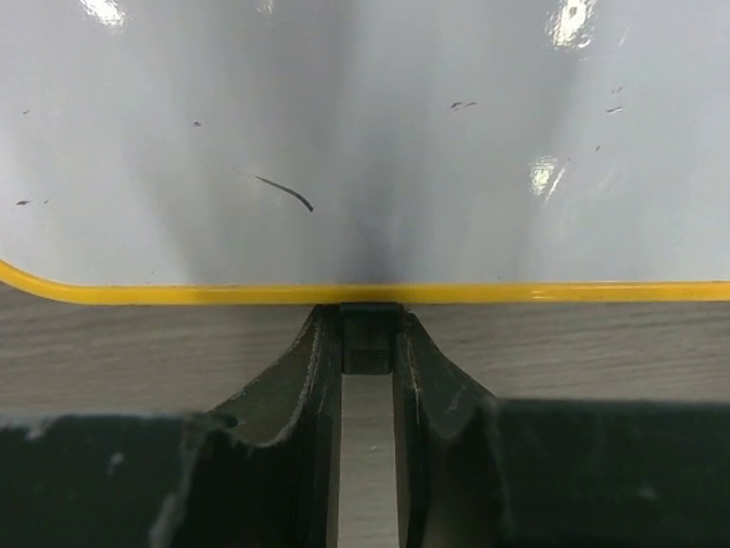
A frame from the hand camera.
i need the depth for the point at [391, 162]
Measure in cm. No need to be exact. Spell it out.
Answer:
Fourteen centimetres.
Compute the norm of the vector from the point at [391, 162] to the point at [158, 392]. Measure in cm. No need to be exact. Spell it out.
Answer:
Ten centimetres.
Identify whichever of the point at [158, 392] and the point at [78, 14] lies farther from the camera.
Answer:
The point at [158, 392].
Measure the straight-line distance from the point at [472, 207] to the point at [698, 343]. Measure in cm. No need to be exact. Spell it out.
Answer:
Eight centimetres.
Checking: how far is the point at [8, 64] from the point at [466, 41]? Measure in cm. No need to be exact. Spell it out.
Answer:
Twelve centimetres.
